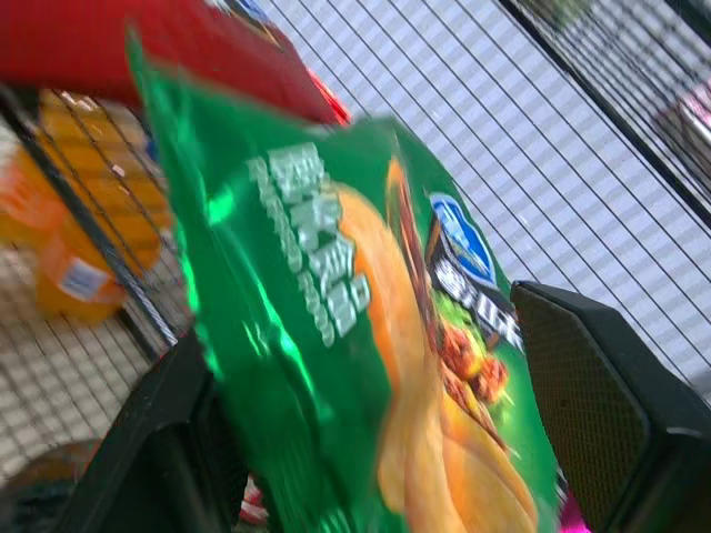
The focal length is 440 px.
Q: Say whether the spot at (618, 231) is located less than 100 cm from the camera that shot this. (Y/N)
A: Y.
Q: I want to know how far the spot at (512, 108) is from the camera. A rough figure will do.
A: 63 cm.
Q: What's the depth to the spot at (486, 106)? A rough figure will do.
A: 65 cm.
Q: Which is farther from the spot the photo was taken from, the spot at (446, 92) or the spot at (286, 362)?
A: The spot at (446, 92).
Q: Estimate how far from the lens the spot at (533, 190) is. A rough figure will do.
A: 64 cm.
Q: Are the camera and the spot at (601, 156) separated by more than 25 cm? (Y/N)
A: Y.
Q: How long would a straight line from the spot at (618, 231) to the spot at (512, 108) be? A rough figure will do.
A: 23 cm.
